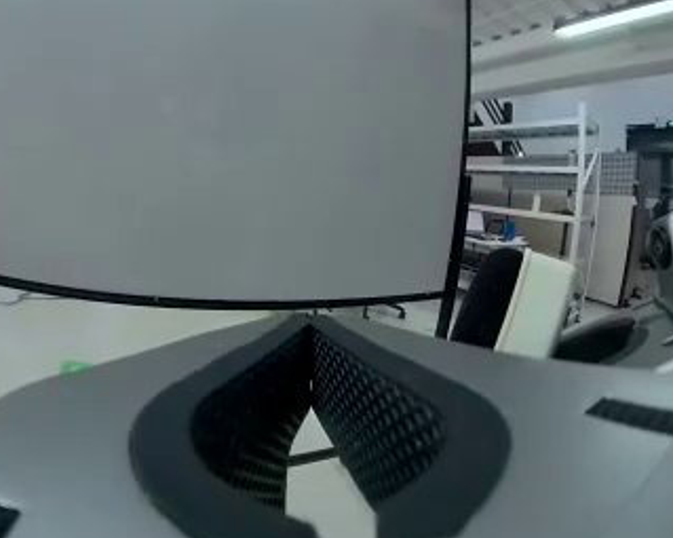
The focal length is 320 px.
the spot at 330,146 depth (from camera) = 607 millimeters.
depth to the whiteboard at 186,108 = 467 millimeters.
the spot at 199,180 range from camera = 522 millimeters.
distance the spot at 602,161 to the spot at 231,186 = 4161 millimeters.
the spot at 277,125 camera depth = 546 millimeters.
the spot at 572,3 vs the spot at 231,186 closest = The spot at 231,186.
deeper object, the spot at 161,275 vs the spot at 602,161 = The spot at 602,161.
